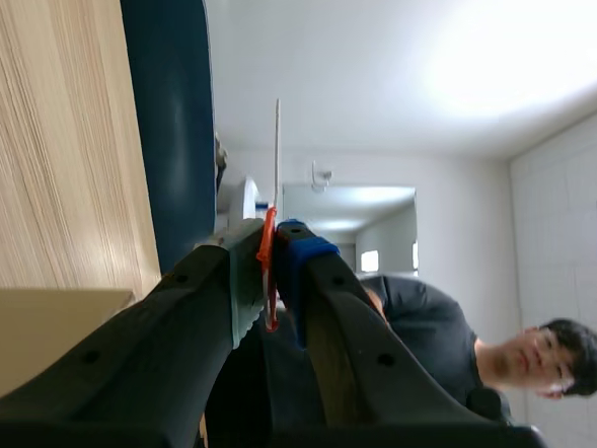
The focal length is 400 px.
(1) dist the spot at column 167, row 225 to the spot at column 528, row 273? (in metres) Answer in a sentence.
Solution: The real-world distance between the spot at column 167, row 225 and the spot at column 528, row 273 is approximately 2.65 meters.
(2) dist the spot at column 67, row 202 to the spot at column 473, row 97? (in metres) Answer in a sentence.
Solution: The real-world distance between the spot at column 67, row 202 and the spot at column 473, row 97 is approximately 2.06 meters.
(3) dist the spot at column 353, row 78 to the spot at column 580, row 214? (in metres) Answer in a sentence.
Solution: The real-world distance between the spot at column 353, row 78 and the spot at column 580, row 214 is approximately 1.48 meters.
